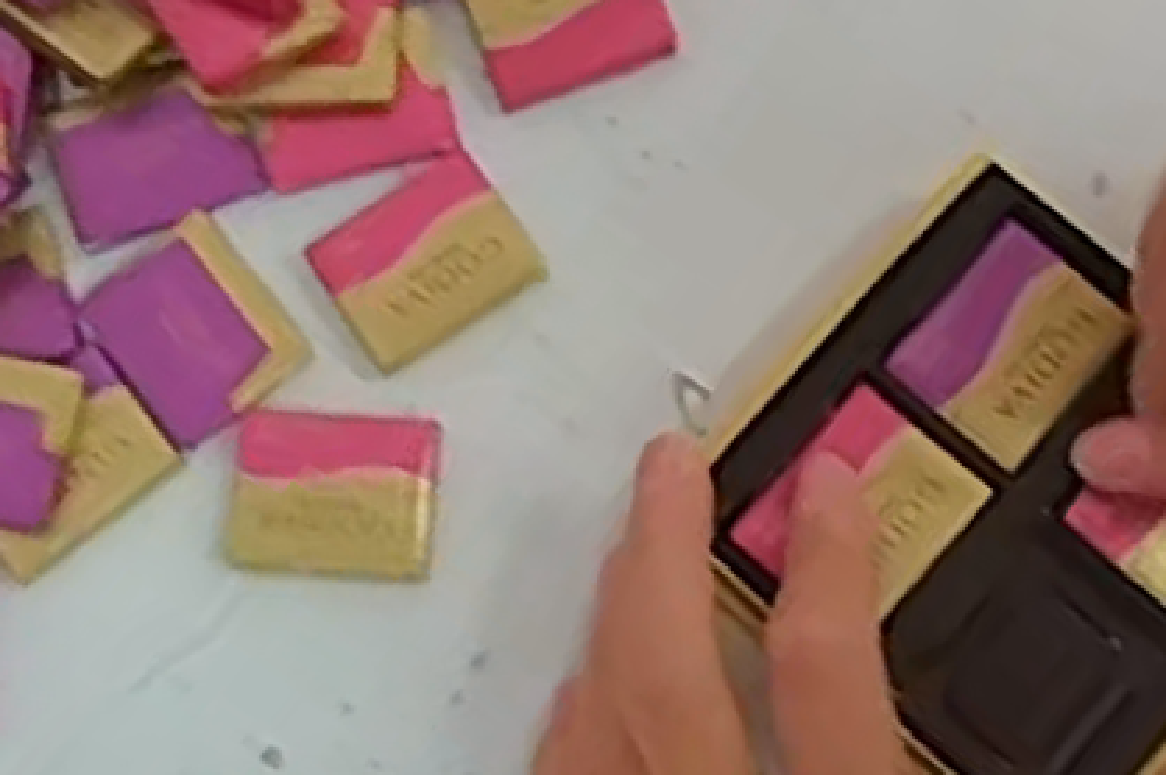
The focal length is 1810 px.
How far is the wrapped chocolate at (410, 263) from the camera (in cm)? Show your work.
Edge pixels: (341, 320), (510, 207)
Physical size ≈ 4.1 cm
Size in the image = √((510 - 341)² + (320 - 207)²) = 203 px
Distance from the camera = focal length × physical size / size in the image = 1810 × 4.1 / 203 = 36.6 cm
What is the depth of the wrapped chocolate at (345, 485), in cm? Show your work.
Edge pixels: (228, 498), (436, 498)
Physical size ≈ 4.0 cm
Size in the image = 436 - 228 = 208 px
Distance from the camera = focal length × physical size / size in the image = 1810 × 4.0 / 208 = 34.8 cm
